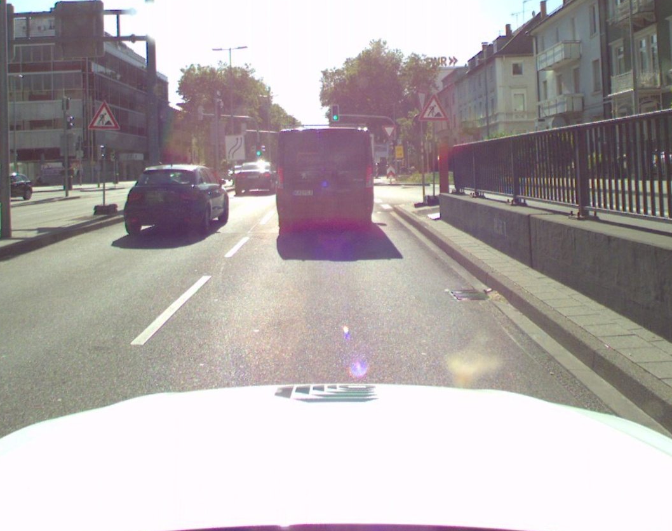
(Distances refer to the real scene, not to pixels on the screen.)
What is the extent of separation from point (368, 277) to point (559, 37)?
42120 mm

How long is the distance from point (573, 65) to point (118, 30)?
105 ft

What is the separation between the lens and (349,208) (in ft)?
40.7

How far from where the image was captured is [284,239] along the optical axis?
11.8 meters

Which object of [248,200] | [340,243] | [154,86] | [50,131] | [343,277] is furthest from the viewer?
[50,131]

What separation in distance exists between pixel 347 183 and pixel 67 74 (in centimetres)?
6474

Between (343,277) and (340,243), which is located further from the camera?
(340,243)

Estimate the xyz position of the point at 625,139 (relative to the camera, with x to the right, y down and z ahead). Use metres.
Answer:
(2.66, -1.15, 5.62)

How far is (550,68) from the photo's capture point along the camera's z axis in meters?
44.0

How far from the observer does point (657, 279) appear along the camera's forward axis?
4672mm

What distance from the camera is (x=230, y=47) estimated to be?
122 ft

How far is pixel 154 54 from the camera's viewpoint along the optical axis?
1996 cm

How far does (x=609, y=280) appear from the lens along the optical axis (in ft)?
18.2

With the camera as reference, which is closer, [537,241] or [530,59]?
[537,241]

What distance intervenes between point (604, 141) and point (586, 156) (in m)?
0.52

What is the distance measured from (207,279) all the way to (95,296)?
4.53ft

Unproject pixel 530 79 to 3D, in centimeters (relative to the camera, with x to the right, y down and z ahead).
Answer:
(1928, -1805, 5908)

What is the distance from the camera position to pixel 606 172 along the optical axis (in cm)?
605

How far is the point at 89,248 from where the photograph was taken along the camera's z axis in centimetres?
1065

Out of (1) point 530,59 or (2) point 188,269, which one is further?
(1) point 530,59

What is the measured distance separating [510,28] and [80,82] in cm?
5101

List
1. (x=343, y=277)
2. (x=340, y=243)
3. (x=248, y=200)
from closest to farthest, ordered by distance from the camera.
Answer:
(x=343, y=277) < (x=340, y=243) < (x=248, y=200)

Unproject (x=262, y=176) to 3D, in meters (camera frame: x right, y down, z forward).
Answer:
(-3.20, -3.86, 26.60)
